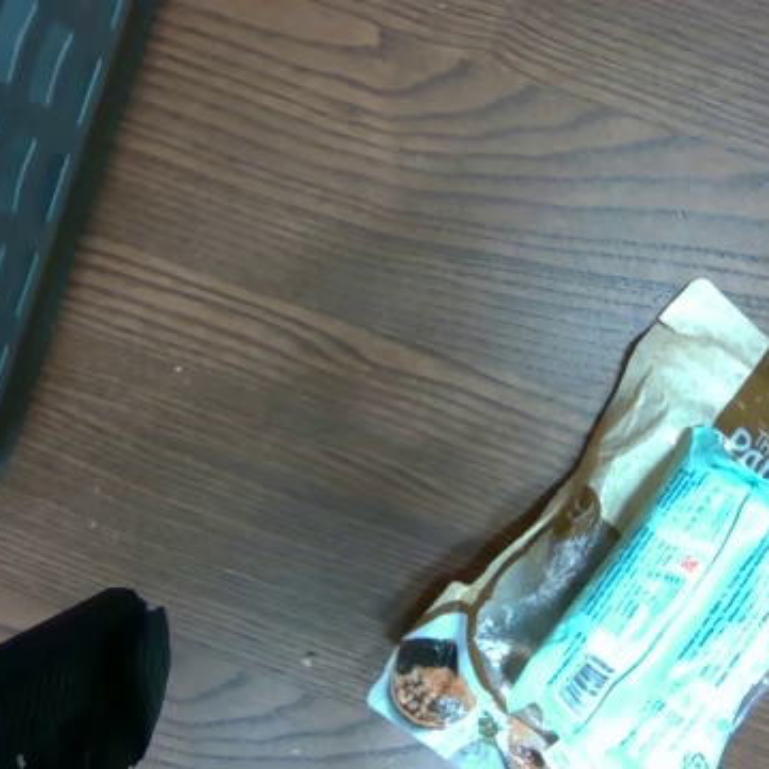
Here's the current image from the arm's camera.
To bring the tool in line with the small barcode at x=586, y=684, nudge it right.
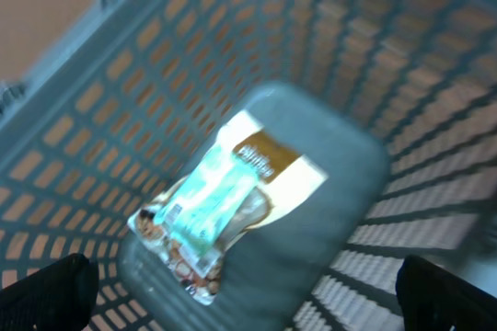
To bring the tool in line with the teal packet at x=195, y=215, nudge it left.
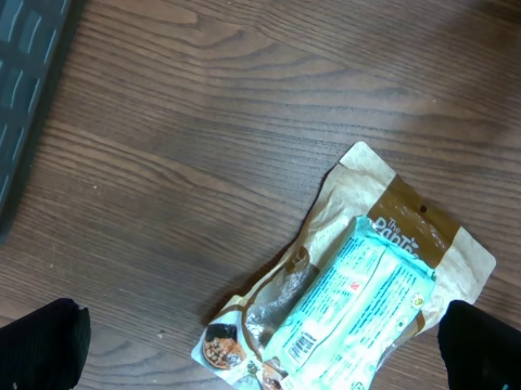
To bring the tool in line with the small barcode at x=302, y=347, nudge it right.
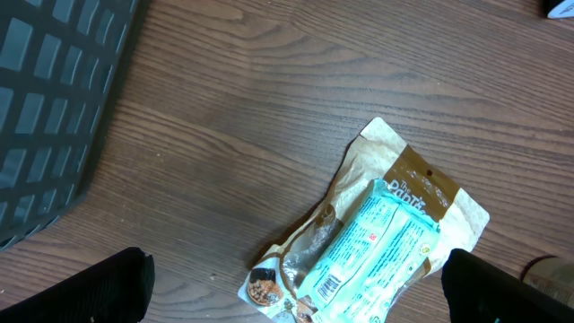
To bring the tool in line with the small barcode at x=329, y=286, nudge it right.
